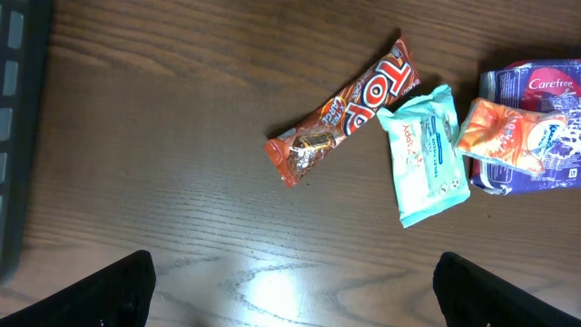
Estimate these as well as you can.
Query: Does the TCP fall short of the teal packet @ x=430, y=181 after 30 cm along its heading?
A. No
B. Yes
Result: A
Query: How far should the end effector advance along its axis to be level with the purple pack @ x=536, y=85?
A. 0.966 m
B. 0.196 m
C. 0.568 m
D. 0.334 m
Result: B
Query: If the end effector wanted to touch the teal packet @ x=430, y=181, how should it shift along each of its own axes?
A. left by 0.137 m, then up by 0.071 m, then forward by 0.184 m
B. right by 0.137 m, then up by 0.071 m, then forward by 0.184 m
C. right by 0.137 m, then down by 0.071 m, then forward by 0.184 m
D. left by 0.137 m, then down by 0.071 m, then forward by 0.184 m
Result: C
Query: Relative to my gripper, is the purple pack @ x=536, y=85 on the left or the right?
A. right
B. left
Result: A
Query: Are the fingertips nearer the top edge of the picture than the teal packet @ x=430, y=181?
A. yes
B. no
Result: B
